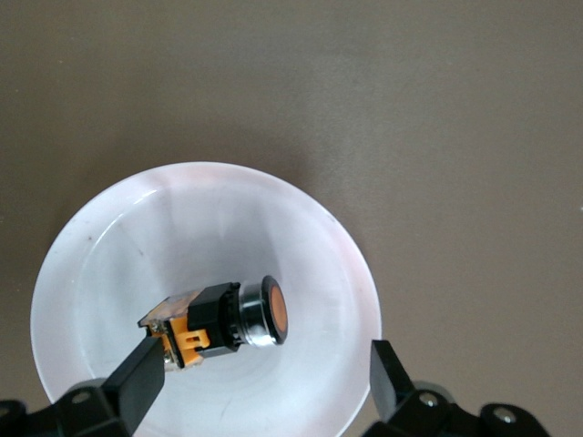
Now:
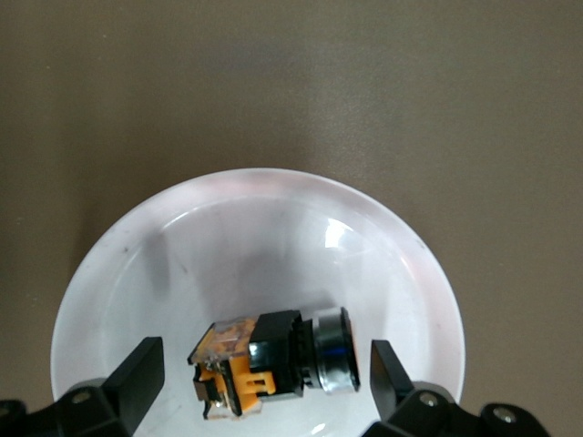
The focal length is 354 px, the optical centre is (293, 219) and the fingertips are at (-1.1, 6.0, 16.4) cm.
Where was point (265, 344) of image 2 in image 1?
[200, 307]
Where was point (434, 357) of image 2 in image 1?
[360, 317]
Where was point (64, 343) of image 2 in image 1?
[41, 322]
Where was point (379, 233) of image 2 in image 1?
[303, 215]
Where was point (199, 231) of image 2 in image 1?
[150, 219]
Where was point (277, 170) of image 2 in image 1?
[211, 164]
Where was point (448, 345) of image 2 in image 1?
[368, 305]
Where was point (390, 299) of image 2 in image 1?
[319, 270]
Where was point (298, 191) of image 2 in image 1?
[230, 181]
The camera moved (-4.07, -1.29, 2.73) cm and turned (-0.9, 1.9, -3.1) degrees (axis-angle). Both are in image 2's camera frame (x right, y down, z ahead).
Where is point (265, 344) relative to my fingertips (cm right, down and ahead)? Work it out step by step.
Match in image 1: (200, 307)
Lens distortion: small
Without the rotation = (200, 307) rotated by (0.9, -1.9, 3.1) degrees = (183, 296)
Disparity in x = 183 - 265 = -82 px
Pixels from centre = 183 - 293 = -110 px
Depth = (focal length * move right - pixels from centre * move ahead) / disparity = (354 * (-4.07) - (-110) * 2.73) / (-82) = (-1440.78 - (-300.3)) / (-82) = -1140.48 / (-82) = 13.9 cm
Right of the camera = (x - centre x) * depth / focal length = (265 - 293) * 13.9 / 354 = -1.1 cm
Down from the camera = (y - centre y) * depth / focal length = (344 - 219) * 13.9 / 354 = 4.9 cm
From the fingertips = (right, down, depth) - fingertips = (-1.1, 4.9, 13.9) - (-1.1, 6.0, 16.4) = (0.0, -1.1, -2.5) cm
Between the fingers? maybe
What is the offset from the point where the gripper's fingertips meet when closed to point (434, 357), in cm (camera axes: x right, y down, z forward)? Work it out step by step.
Match in image 1: (360, 317)
Lens distortion: small
Without the rotation = (360, 317) rotated by (0.9, -1.9, 3.1) degrees = (342, 314)
Disparity in x = 342 - 434 = -92 px
Pixels from centre = 342 - 293 = 49 px
Depth = (focal length * move right - pixels from centre * move ahead) / disparity = (354 * (-4.07) - 49 * 2.73) / (-92) = (-1440.78 - 133.77) / (-92) = -1574.55 / (-92) = 17.1 cm
Right of the camera = (x - centre x) * depth / focal length = (434 - 293) * 17.1 / 354 = 6.8 cm
Down from the camera = (y - centre y) * depth / focal length = (357 - 219) * 17.1 / 354 = 6.7 cm
From the fingertips = (right, down, depth) - fingertips = (6.8, 6.7, 17.1) - (-1.1, 6.0, 16.4) = (7.9, 0.7, 0.7) cm
Between the fingers? no
